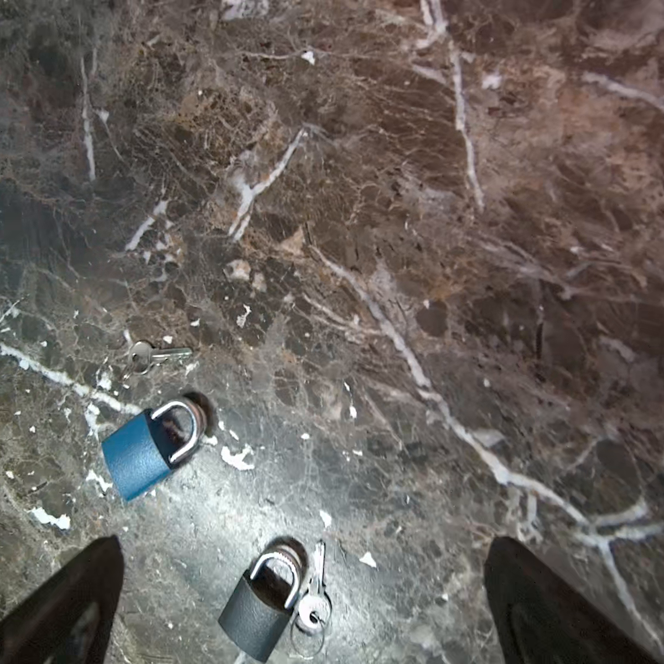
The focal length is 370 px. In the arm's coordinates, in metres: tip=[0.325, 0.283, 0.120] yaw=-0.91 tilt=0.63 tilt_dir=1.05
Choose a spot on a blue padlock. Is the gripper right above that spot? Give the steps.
Blue padlock: at (148, 449)
Spot straight below the gripper: (350, 470)
Offset right in the image ≈ -0.111 m
Offset up in the image ≈ 0.008 m
Image right, in the arm's axes = (cos(yaw), sin(yaw)) = (cos(-0.91), sin(-0.91)) = (0.614, -0.790)
Image up, in the arm's axes = (-sin(yaw), cos(yaw)) = (0.790, 0.614)
Move = offset right × image right + offset up × image up = -0.111 × (0.614, -0.790) + 0.008 × (0.790, 0.614) = (-0.062, 0.093) m
Goal = tip + move = (0.325, 0.283) + (-0.062, 0.093) = (0.263, 0.376) m
Distance to move = √((-0.062)² + 0.093²) = 0.112 m
Lined up (within 0.02 m)? 0.112 ≥ 0.02, so no
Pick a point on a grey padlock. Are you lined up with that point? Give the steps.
Grey padlock: at (262, 609)
Spot straight below the gripper: (350, 470)
Offset right in the image ≈ -0.044 m
Offset up in the image ≈ -0.065 m
Image right, in the arm's axes = (cos(yaw), sin(yaw)) = (cos(-0.91), sin(-0.91)) = (0.614, -0.790)
Image up, in the arm's axes = (-sin(yaw), cos(yaw)) = (0.790, 0.614)
Move = offset right × image right + offset up × image up = -0.044 × (0.614, -0.790) + (-0.065) × (0.790, 0.614) = (-0.078, -0.005) m
Goal = tip + move = (0.325, 0.283) + (-0.078, -0.005) = (0.247, 0.278) m
Distance to move = √((-0.078)² + (-0.005)²) = 0.078 m
Lined up (within 0.02 m)? 0.078 ≥ 0.02, so no
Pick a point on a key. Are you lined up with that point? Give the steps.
Key: at (156, 354)
Spot straight below the gripper: (350, 470)
Offset right in the image ≈ -0.116 m
Offset up in the image ≈ 0.059 m
Image right, in the arm's axes = (cos(yaw), sin(yaw)) = (cos(-0.91), sin(-0.91)) = (0.614, -0.790)
Image up, in the arm's axes = (-sin(yaw), cos(yaw)) = (0.790, 0.614)
Move = offset right × image right + offset up × image up = -0.116 × (0.614, -0.790) + 0.059 × (0.790, 0.614) = (-0.025, 0.128) m
Goal = tip + move = (0.325, 0.283) + (-0.025, 0.128) = (0.300, 0.411) m
Distance to move = √((-0.025)² + 0.128²) = 0.130 m
Lined up (within 0.02 m)? 0.130 ≥ 0.02, so no
